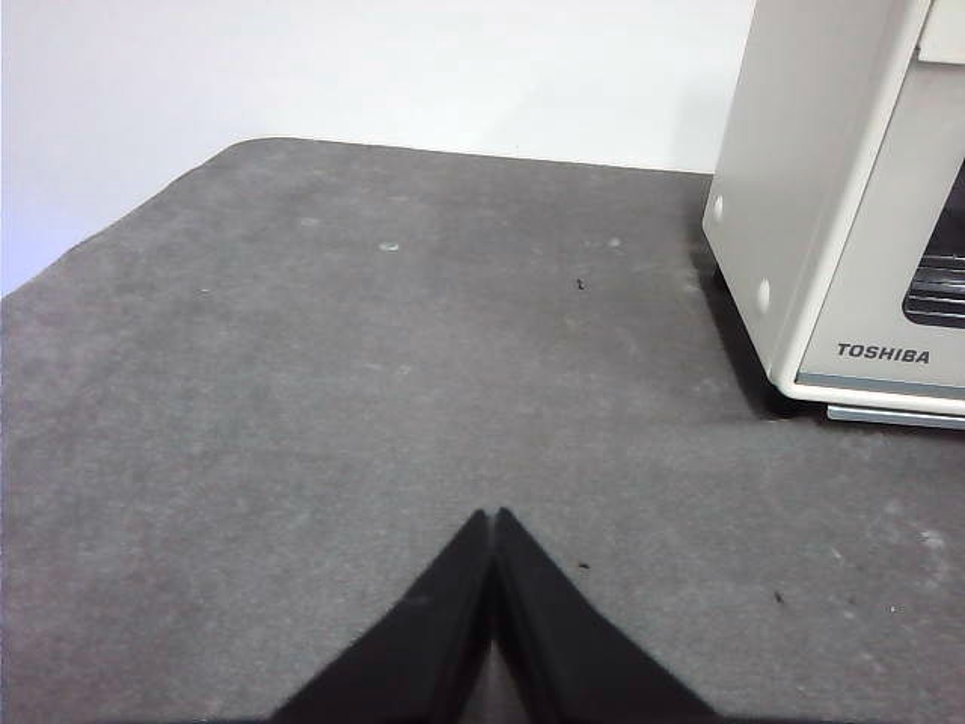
Q1. How far left or right of the fingertips is the cream Toshiba oven? Answer in a sentence.
A1. I need to move sideways to line up with the cream Toshiba oven, and the move is 0.138 metres to the right.

Q2. My hand camera: how far up or down to the cream Toshiba oven from my aim? Answer in a sentence.
A2. In the gripper frame, the vertical correction needed to align with the cream Toshiba oven is 0.031 metres up.

Q3. What forward advance puts the fingertips level with the cream Toshiba oven? Answer in a sentence.
A3. The along-axis distance from the fingertips to the cream Toshiba oven works out to 0.178 metres.

